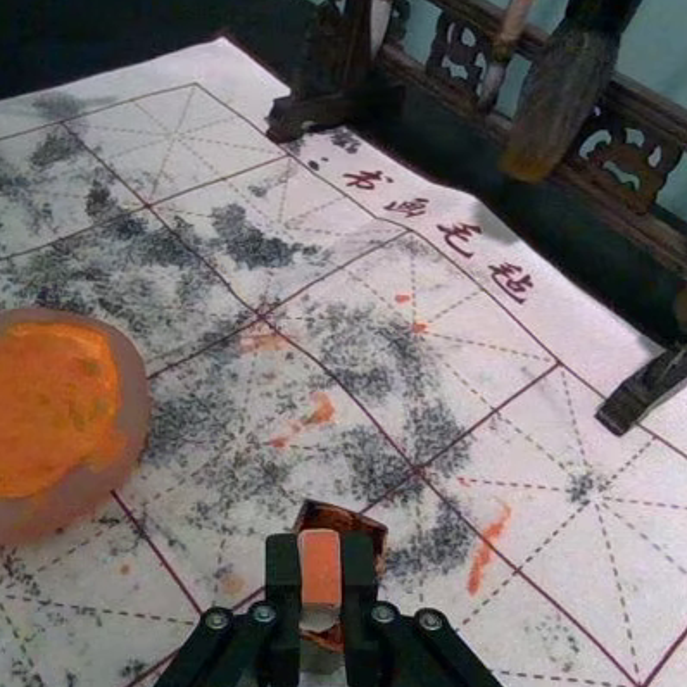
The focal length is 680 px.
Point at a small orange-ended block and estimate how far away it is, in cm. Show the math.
Position in the image: (318, 544)
Endpoints: (319, 528), (322, 629)
Apparent size = √((322 - 319)² + (629 - 528)²) = 101 px
Actual size ≈ 2.1 cm
Distance = focal length × actual size / apparent size = 680 × 2.1 / 101 = 14.1 cm
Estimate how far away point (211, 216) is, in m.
0.360
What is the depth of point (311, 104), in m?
0.408
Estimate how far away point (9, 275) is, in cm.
31.4
